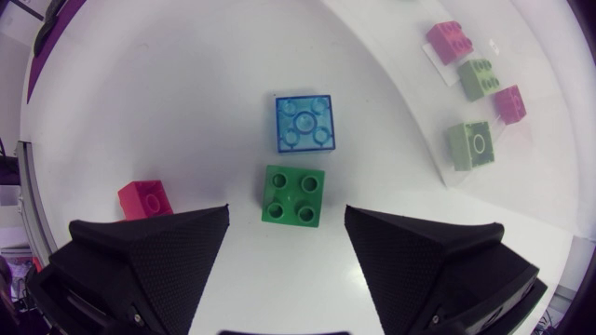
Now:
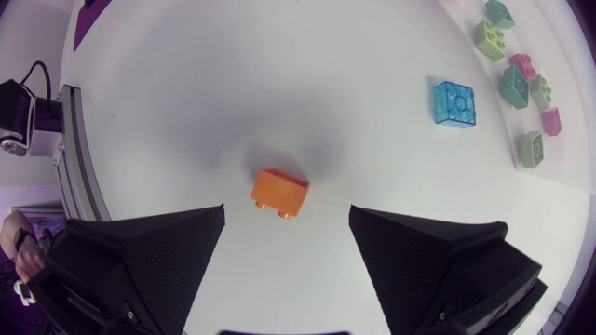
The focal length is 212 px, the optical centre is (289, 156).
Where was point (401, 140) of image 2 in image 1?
[231, 184]
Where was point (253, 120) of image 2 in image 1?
[115, 176]
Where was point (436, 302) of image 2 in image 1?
on the gripper
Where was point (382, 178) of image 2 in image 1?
hidden
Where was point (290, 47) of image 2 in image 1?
[134, 101]
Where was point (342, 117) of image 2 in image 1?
[170, 167]
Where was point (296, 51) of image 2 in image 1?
[138, 104]
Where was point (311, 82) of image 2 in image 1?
[147, 134]
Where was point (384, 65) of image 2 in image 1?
[211, 97]
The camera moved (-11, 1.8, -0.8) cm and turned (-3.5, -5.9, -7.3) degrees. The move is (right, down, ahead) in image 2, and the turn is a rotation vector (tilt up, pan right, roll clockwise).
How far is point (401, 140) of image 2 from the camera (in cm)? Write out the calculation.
Match in image 1: (231, 184)
Lens distortion: too large to triangulate
Estimated depth ≈ 14.5 cm
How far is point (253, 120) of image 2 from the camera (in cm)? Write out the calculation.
Match in image 1: (115, 176)
Lens distortion: too large to triangulate
Estimated depth ≈ 16.1 cm
